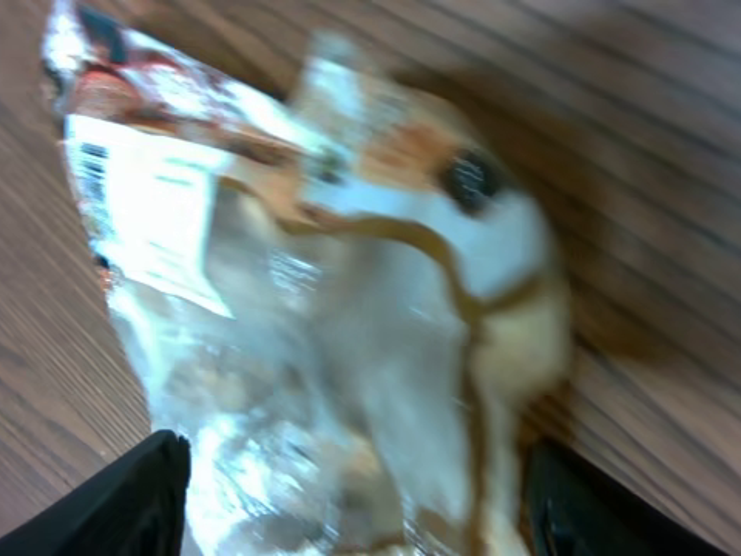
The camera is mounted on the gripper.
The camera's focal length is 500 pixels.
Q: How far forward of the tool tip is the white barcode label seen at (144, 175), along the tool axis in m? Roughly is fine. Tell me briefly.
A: Roughly 0.04 metres.
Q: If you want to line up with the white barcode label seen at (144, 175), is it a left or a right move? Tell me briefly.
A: Left, that's it.
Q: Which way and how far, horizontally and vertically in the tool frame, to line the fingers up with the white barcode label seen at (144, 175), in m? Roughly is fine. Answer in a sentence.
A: You'd move 0.05 metres to the left and 0.04 metres up.
